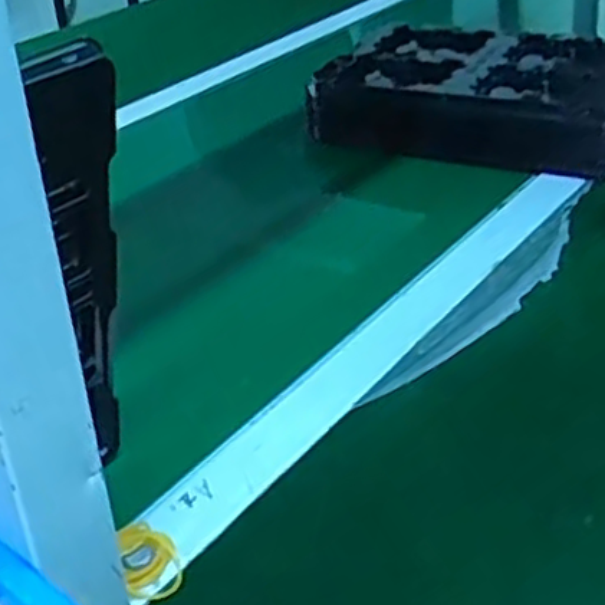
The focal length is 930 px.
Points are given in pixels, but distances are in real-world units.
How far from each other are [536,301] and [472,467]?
0.602 ft

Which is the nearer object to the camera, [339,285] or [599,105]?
[599,105]

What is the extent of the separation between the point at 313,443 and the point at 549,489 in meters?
0.129

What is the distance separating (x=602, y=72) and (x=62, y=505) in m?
0.661

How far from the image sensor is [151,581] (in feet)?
1.440

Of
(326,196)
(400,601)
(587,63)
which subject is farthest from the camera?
(326,196)

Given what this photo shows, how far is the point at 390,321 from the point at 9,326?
1.161 feet

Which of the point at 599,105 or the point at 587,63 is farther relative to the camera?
the point at 587,63

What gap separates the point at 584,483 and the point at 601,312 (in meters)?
0.184

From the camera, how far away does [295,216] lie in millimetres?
1012

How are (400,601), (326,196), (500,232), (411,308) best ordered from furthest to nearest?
(326,196), (500,232), (411,308), (400,601)

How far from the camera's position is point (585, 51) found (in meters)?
0.918

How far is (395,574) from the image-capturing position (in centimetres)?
44.8

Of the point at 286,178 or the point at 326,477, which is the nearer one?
the point at 326,477

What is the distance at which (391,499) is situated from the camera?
0.486 m

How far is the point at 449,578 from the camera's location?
44.5 centimetres

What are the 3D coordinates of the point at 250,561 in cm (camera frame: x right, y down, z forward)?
(-2.5, 12.7, 45.3)

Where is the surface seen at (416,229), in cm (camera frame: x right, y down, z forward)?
(11.4, -7.4, 93.6)

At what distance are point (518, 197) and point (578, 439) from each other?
311 millimetres

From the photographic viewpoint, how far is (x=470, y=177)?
2.798 feet

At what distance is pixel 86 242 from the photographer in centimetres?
42.6

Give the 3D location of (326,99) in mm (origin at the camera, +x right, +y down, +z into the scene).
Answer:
(24, -195, 902)

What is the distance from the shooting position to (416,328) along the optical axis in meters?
0.622
